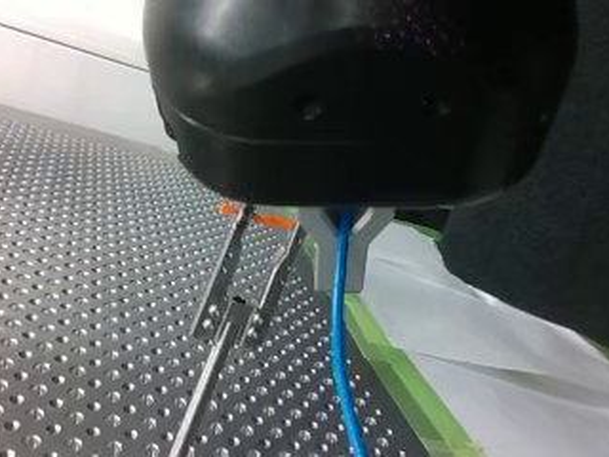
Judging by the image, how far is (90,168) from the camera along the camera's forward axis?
0.668 meters

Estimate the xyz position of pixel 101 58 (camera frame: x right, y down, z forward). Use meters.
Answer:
(-0.412, -0.346, 1.187)

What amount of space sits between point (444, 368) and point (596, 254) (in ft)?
1.292

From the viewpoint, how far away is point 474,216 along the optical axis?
2.944ft

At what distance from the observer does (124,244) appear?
0.522 metres

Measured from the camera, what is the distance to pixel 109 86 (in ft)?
3.966

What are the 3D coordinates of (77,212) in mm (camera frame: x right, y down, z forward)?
(-216, -15, 548)

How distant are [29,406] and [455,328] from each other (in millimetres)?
465

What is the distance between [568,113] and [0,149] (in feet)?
2.349

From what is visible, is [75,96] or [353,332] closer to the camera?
[353,332]

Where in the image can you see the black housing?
(364, 98)

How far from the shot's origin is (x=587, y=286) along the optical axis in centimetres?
80.9

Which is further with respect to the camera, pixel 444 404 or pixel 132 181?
pixel 132 181

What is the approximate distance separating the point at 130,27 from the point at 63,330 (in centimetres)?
96.3

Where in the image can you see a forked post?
[233,303]

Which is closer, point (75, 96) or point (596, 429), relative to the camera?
point (596, 429)

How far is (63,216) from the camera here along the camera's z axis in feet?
1.737

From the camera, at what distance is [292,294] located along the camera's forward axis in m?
0.557

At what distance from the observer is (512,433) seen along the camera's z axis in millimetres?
472
